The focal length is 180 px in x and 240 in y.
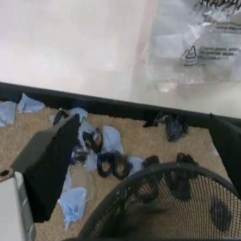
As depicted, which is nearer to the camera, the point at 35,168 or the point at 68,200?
the point at 35,168

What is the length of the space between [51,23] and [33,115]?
204 mm

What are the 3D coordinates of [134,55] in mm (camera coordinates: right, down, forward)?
(31, -104, 379)

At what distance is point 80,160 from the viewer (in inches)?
17.14

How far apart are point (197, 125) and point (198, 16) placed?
34.7 cm

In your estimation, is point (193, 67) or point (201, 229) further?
point (201, 229)

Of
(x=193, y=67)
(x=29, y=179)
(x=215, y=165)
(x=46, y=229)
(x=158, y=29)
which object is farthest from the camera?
(x=215, y=165)

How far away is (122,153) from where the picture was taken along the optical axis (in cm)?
47.0

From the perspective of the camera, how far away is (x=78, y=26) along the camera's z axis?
333 millimetres

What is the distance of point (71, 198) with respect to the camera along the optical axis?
0.398m

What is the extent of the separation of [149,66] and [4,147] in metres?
0.357

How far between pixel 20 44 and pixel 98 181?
27.3 centimetres

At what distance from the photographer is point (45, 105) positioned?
468mm

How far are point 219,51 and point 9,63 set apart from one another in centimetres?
41.4

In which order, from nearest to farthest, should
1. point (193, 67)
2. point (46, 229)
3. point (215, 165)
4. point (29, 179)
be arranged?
point (29, 179) → point (193, 67) → point (46, 229) → point (215, 165)

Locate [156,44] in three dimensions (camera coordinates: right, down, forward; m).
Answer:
(0.055, -0.087, 0.267)

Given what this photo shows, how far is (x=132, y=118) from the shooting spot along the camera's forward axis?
0.514m

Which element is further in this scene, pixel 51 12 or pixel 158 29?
pixel 51 12

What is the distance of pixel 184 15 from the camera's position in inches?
9.73

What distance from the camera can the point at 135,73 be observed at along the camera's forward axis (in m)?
0.413

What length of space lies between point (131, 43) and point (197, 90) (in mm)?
214

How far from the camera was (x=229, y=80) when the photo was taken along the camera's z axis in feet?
1.102

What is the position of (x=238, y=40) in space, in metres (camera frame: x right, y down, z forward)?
(0.194, -0.100, 0.282)
